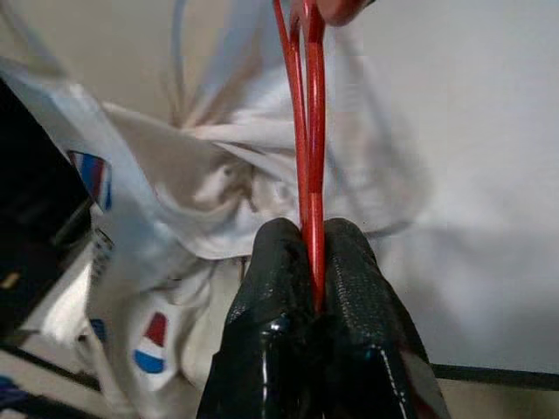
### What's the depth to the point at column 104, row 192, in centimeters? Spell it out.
Twenty-five centimetres

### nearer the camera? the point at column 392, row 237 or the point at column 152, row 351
The point at column 392, row 237

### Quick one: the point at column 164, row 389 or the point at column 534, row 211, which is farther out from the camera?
The point at column 164, row 389

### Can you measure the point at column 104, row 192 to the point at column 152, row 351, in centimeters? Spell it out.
Sixteen centimetres

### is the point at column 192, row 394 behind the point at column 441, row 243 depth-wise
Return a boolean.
True

